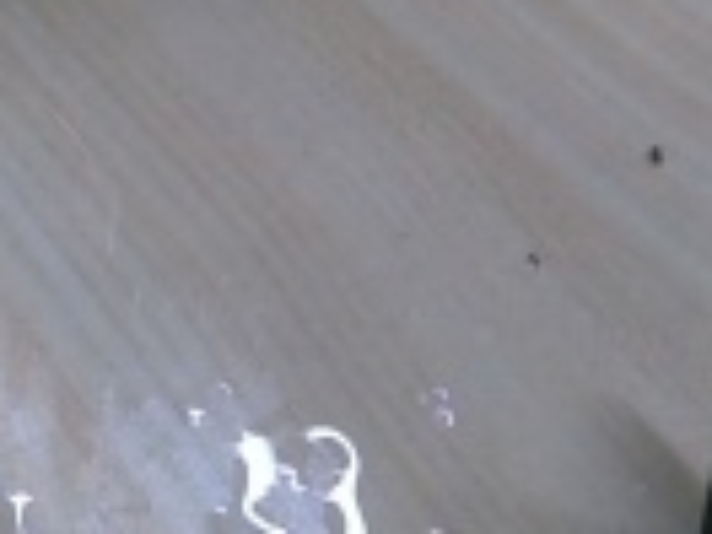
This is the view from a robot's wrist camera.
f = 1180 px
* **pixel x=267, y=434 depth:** 11 centimetres
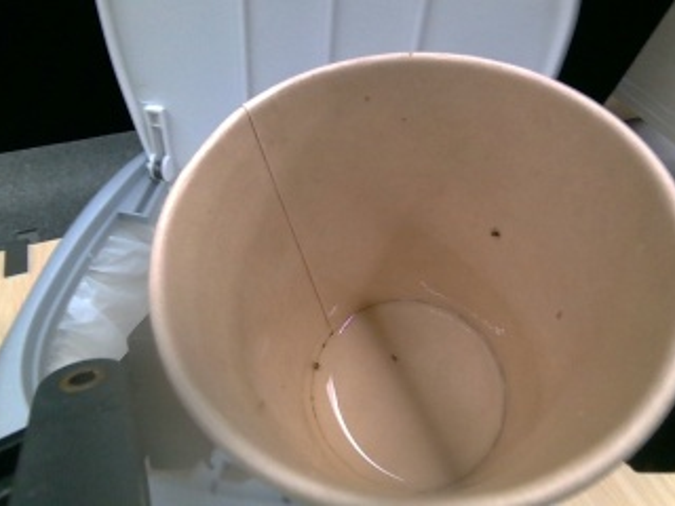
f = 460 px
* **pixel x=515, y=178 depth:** 10 centimetres
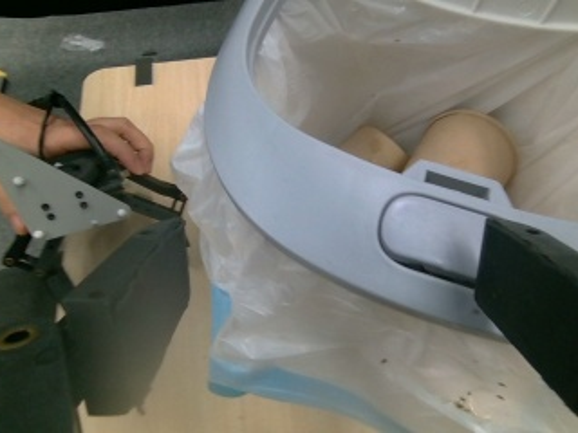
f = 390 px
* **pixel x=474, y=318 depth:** 10 centimetres
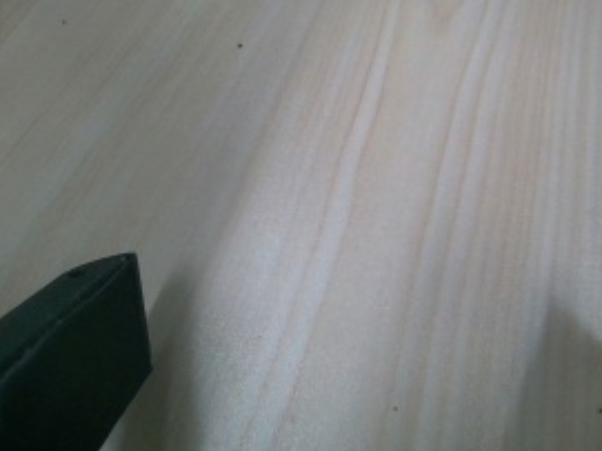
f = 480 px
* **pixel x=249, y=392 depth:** 9 centimetres
